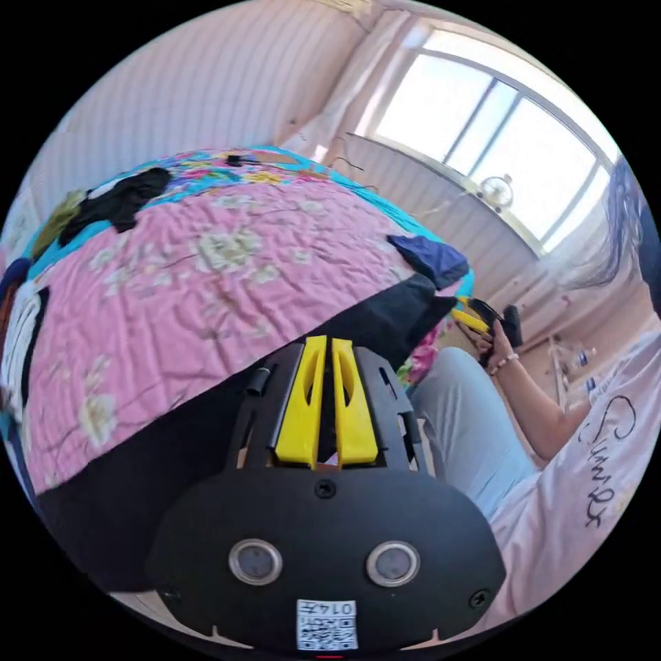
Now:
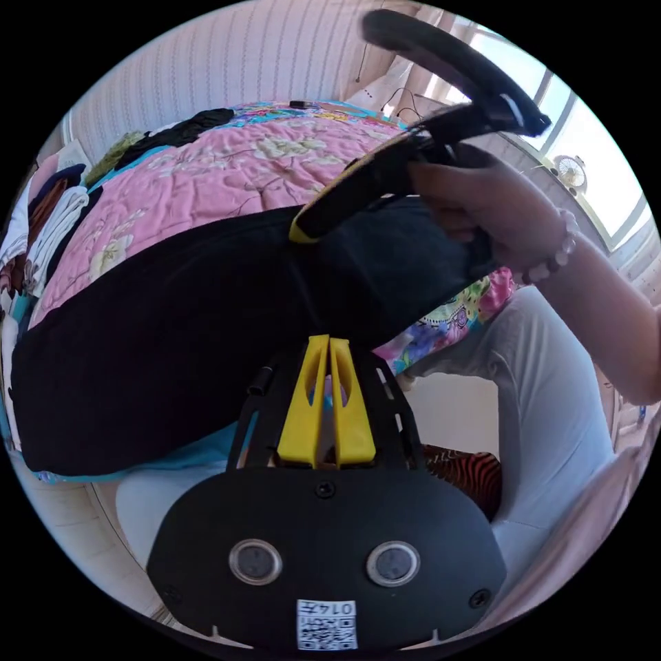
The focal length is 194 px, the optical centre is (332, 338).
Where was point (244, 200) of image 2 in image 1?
[203, 355]
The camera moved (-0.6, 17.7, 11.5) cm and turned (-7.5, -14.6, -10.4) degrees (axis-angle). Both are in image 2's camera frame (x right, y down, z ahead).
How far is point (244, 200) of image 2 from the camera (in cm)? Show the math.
Same point in image 1: (203, 355)
Lens distortion: too large to triangulate
Estimated depth ≈ 25.2 cm
